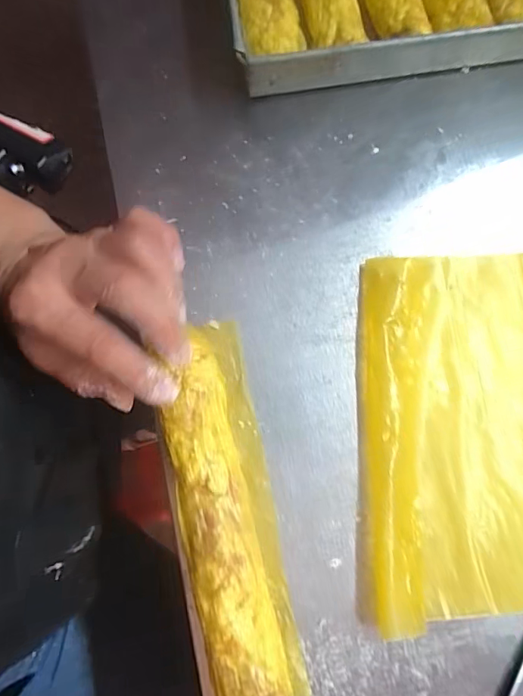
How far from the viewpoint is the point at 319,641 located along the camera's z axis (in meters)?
0.28

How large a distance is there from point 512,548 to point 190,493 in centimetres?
18.8

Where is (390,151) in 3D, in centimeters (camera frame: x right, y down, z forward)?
(9.3, -14.1, 30.4)

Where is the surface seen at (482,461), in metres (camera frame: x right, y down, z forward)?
(0.134, 0.066, 0.279)

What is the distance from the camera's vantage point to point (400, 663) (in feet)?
0.90

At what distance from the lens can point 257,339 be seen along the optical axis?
11.54 inches

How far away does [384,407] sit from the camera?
27.3cm

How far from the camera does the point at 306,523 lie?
0.28m

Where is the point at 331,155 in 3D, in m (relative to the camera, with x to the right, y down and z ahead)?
(0.050, -0.138, 0.305)

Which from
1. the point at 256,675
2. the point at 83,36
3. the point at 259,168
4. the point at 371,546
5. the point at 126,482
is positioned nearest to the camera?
the point at 256,675

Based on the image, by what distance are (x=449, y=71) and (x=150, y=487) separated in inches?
31.54

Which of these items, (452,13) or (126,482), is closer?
(452,13)

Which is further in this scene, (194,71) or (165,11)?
(194,71)

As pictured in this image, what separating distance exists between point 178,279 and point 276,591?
0.19 m

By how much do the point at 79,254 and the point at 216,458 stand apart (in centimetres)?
13.1

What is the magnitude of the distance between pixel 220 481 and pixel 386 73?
0.959 feet

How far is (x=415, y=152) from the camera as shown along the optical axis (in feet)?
1.00

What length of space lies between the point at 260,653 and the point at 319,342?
0.17 metres

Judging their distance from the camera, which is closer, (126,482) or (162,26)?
(162,26)

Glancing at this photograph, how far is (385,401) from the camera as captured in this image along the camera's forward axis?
27.3 cm

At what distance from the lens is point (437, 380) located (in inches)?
11.20

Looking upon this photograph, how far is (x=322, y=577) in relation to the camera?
279 mm

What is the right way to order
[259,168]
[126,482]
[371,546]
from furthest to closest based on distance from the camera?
1. [126,482]
2. [259,168]
3. [371,546]
